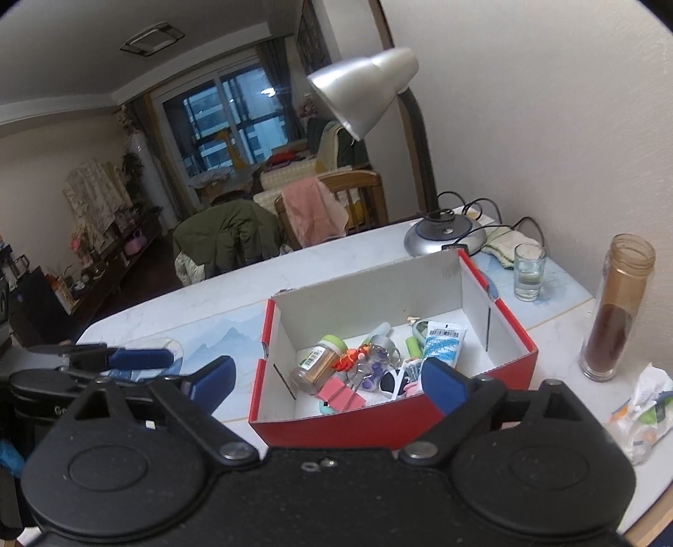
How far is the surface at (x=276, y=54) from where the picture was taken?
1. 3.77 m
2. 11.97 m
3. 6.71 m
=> 1
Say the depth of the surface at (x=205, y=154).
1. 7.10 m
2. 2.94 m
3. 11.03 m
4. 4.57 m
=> 4
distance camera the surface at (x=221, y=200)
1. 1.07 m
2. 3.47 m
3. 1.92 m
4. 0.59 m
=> 2
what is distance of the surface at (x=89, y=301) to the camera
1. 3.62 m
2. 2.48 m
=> 2
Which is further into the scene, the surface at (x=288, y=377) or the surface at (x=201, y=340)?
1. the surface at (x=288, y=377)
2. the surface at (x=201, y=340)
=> 2
